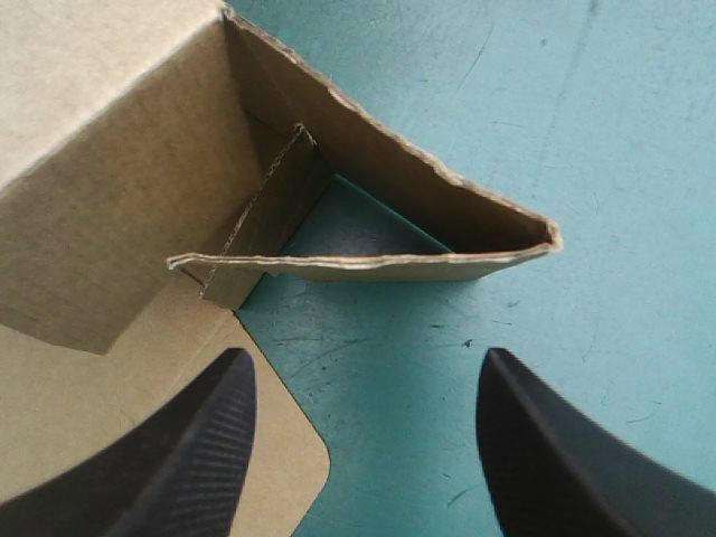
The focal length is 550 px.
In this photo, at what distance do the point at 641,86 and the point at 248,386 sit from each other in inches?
11.95

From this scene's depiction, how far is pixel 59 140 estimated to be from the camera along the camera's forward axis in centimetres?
14.9

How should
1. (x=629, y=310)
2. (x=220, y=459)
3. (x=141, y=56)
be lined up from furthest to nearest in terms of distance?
1. (x=629, y=310)
2. (x=141, y=56)
3. (x=220, y=459)

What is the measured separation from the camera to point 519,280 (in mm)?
310

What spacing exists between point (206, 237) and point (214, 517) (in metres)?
0.214

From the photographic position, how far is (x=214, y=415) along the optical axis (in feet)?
0.305

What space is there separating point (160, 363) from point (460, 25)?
0.265 m

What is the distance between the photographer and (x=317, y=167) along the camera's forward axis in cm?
29.2

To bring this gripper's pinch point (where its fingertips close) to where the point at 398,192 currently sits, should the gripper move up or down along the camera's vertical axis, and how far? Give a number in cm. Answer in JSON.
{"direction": "up", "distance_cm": 5.6}

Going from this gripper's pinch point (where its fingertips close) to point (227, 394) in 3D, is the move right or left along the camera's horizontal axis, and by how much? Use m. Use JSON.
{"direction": "left", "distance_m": 0.025}

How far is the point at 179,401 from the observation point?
0.093 m

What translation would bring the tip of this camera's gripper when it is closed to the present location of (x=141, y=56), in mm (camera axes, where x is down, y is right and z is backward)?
(-84, -61, -32)

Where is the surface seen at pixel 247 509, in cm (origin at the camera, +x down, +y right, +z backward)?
(14.3, -5.8, -29.9)

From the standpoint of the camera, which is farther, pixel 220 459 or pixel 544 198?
pixel 544 198

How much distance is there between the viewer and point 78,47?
0.503 feet

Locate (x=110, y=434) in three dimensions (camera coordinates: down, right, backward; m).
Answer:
(0.107, -0.137, -0.310)

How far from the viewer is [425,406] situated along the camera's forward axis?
30.3 centimetres

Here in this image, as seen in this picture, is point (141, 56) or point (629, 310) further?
point (629, 310)

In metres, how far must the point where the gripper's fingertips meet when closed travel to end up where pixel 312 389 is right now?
0.194

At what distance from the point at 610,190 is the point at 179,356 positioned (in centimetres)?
26.1

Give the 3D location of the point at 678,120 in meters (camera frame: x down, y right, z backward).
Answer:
(-0.070, 0.183, -0.318)

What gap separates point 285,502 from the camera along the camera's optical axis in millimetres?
298

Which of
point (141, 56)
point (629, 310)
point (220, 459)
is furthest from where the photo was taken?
point (629, 310)

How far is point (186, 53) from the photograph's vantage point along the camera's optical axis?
16.2 cm

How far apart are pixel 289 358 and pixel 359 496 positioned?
82 millimetres

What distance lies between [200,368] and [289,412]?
0.056 meters
